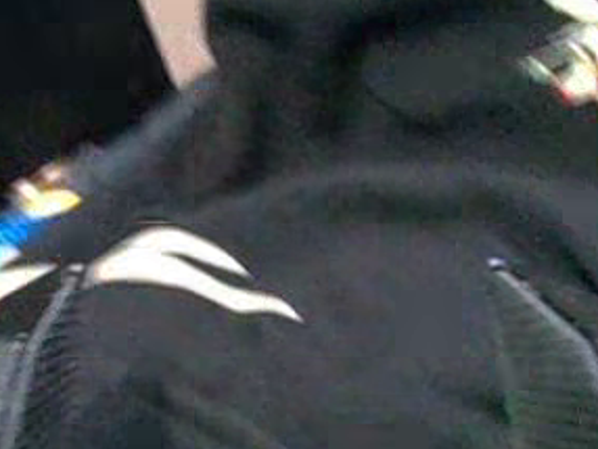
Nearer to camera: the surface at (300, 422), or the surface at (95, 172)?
surface at (300, 422)
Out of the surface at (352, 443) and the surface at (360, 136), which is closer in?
surface at (352, 443)
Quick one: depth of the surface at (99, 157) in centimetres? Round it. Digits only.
26
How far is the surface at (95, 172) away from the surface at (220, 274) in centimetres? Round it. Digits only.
9
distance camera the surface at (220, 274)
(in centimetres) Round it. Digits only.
18
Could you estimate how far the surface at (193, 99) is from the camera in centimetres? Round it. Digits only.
27
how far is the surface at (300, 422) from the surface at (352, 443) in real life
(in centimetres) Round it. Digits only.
1
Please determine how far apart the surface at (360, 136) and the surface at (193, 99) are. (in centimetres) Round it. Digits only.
7
